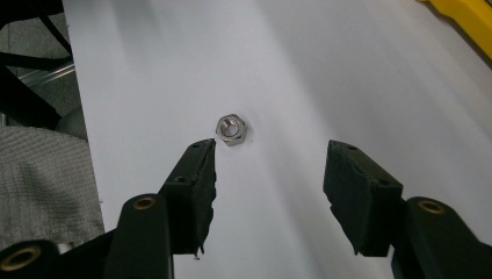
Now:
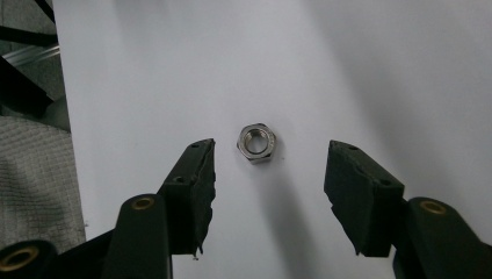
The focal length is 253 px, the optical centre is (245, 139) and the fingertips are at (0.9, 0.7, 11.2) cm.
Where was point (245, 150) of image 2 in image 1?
[222, 134]
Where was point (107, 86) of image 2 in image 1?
[114, 93]
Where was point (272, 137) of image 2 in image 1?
[241, 123]
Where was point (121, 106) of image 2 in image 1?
[126, 108]
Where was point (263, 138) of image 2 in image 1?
[235, 125]
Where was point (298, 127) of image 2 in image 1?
[263, 116]
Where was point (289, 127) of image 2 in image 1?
[256, 116]
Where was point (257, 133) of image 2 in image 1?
[230, 121]
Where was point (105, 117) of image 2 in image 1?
[113, 118]
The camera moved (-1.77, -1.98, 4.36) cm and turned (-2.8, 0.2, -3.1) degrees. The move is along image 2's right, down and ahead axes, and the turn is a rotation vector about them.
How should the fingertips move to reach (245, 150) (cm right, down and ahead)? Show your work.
Match in image 1: (222, 134)
Lens distortion: small
Without the rotation = (222, 134) rotated by (2.8, -0.2, 3.1) degrees = (222, 120)
Parallax in y = 120 − 150 = -30 px
Pixels from centre = 120 − 139 = -19 px
Depth = (focal length × move down − pixels from centre × move ahead) ÷ parallax = (253 × (-1.98) − (-19) × 4.36) ÷ (-30) = (-500.94 − (-82.84)) ÷ (-30) = -418.1 ÷ (-30) = 13.9 cm
Right of the camera = (x − centre x) × depth ÷ focal length = (245 − 245) × 13.9 ÷ 253 = 0.0 cm
Down from the camera = (y − centre y) × depth ÷ focal length = (150 − 139) × 13.9 ÷ 253 = 0.6 cm
From the fingertips = (right, down, depth) − fingertips = (0.0, 0.6, 13.9) − (0.9, 0.7, 11.2) = (-0.9, -0.1, 2.7) cm
Would the fingertips close on that exact spot? no
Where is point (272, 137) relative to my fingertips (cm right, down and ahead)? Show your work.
Match in image 1: (241, 123)
Lens distortion: small
Without the rotation = (241, 123) rotated by (2.8, -0.2, 3.1) degrees = (241, 110)
Parallax in x = 241 − 272 = -31 px
Pixels from centre = 241 − 245 = -4 px
Depth = (focal length × move right − pixels from centre × move ahead) ÷ parallax = (253 × (-1.77) − (-4) × 4.36) ÷ (-31) = (-447.81 − (-17.44)) ÷ (-31) = -430.37 ÷ (-31) = 13.9 cm
Right of the camera = (x − centre x) × depth ÷ focal length = (272 − 245) × 13.9 ÷ 253 = 1.5 cm
Down from the camera = (y − centre y) × depth ÷ focal length = (137 − 139) × 13.9 ÷ 253 = -0.1 cm
From the fingertips = (right, down, depth) − fingertips = (1.5, -0.1, 13.9) − (0.9, 0.7, 11.2) = (0.6, -0.8, 2.7) cm
Would the fingertips close on that exact spot? no
